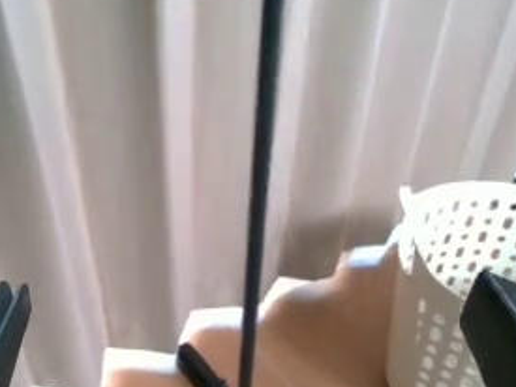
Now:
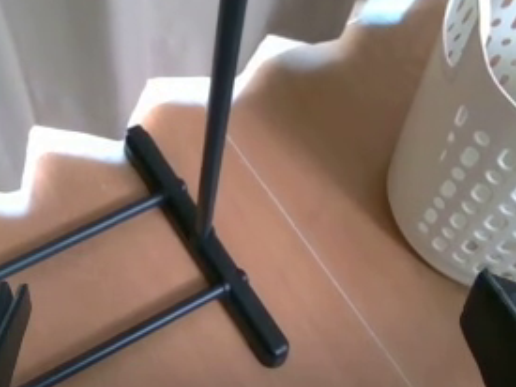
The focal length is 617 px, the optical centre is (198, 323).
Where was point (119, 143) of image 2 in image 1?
[172, 357]
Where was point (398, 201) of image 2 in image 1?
[396, 385]
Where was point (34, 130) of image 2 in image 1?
[108, 351]
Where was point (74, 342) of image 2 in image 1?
out of view
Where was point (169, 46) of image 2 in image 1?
[206, 286]
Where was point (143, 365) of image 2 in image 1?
out of view
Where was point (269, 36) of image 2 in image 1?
[280, 278]
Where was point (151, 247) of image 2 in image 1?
out of view
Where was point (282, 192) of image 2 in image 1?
[303, 386]
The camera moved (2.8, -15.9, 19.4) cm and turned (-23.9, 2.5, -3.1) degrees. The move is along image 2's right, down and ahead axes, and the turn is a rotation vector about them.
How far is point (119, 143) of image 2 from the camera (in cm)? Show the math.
In image 1: (172, 357)
Lens distortion: small
Without the rotation = (172, 357) rotated by (23.9, -2.5, 3.1) degrees = (147, 87)
Shift in y = 87 - 143 = -56 px
Pixels from centre = 87 - 323 = -236 px
Depth = (focal length · move down - pixels from centre · move ahead) / shift = (617 · (-15.9) - (-236) · 19.4) / (-56) = (-9810.3 - (-4578.4)) / (-56) = -5231.9 / (-56) = 93.4 cm
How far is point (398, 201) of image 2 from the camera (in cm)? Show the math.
In image 1: (396, 385)
Lens distortion: small
Without the rotation = (396, 385) rotated by (23.9, -2.5, 3.1) degrees = (378, 132)
Shift in y = 132 - 201 = -69 px
Pixels from centre = 132 - 323 = -191 px
Depth = (focal length · move down - pixels from centre · move ahead) / shift = (617 · (-15.9) - (-191) · 19.4) / (-69) = (-9810.3 - (-3705.4)) / (-69) = -6104.9 / (-69) = 88.5 cm
